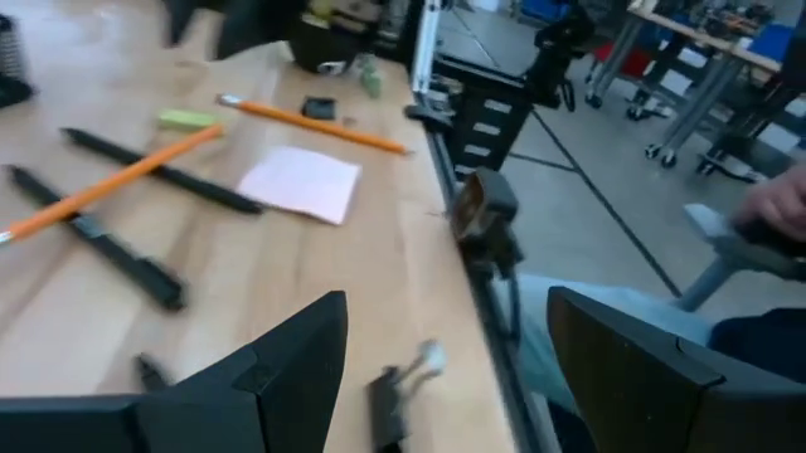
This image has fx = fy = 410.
Query: From the camera's perspective, if the gripper moves sideways to knock the orange pencil at (59, 209) aside, is the gripper side farthest from the orange pencil at (59, 209) its left or right?
[A] left
[B] right
Result: B
Query: If I nudge the orange pencil at (59, 209) horizontally to decrease its separation from the gripper, does it move left or right?
[A] right
[B] left
Result: A
Query: From the camera's view, which way would the black pen at (91, 142) have to be slid to move it toward the gripper, right or left?
[A] left
[B] right
Result: B
Query: In a 180-degree rotated copy of this photo, is the gripper to the left of the black pen at (91, 142)?
[A] yes
[B] no
Result: A
